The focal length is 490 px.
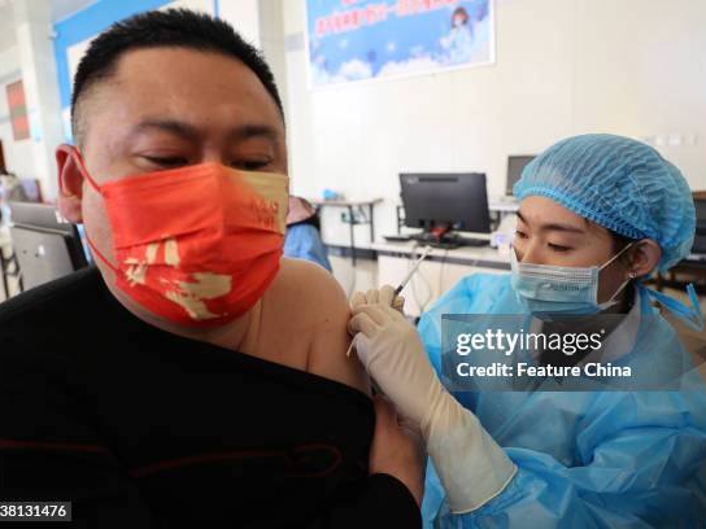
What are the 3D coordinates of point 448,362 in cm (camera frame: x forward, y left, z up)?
(112, -22, -23)

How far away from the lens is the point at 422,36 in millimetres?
5177

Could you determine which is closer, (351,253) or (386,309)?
(386,309)

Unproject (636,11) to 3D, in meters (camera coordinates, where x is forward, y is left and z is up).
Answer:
(4.05, -2.40, 2.15)

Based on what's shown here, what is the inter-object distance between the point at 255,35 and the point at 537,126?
3.44 metres

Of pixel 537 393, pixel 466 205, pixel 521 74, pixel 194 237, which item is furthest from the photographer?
pixel 521 74

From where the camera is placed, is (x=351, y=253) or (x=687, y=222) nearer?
(x=687, y=222)

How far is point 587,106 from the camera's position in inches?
173

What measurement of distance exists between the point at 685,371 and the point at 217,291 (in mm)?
870

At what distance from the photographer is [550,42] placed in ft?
14.8

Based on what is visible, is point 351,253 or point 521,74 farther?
point 351,253

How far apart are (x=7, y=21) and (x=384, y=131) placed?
7.99m

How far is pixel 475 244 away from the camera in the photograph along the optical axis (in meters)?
3.15

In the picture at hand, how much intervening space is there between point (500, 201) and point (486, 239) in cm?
176

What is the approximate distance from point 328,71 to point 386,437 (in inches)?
231

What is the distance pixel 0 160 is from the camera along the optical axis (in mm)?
12198

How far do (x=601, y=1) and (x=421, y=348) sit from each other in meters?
4.61

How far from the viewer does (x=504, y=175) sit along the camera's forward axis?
16.5ft

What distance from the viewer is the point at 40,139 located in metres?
8.56

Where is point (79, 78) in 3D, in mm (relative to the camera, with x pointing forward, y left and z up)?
(616, 338, 230)

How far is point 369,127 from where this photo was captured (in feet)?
19.4

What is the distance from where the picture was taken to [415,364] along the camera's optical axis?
0.83 metres

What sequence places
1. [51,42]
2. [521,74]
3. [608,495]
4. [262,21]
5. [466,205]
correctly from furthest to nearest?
1. [51,42]
2. [262,21]
3. [521,74]
4. [466,205]
5. [608,495]
